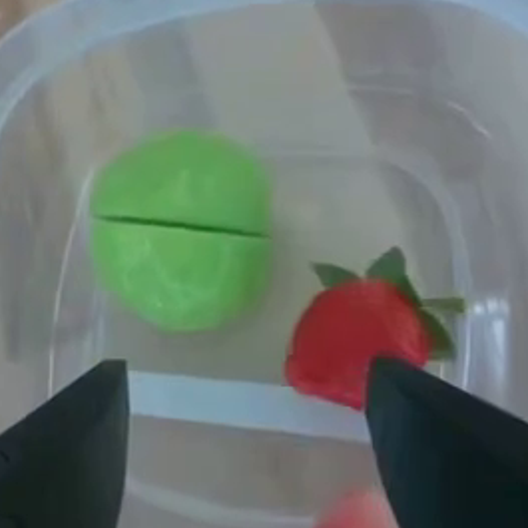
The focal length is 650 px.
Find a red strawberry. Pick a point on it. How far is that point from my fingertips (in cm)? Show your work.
Where the fingertips would meet: at (251, 380), depth ≈ 10.9 cm
Red strawberry: at (365, 339), depth ≈ 14.7 cm
Forward = object depth - fingertip depth = 14.7 - 10.9 = 3.8 cm
Right of the fingertips ≈ 3.0 cm
Down from the fingertips ≈ -0.3 cm
Distance = √(forward² + right² + down²) = √(3.8² + 3.0² + (-0.3)²) = 4.9 cm
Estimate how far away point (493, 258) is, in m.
0.169
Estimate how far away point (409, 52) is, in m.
0.190
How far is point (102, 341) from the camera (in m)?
0.201
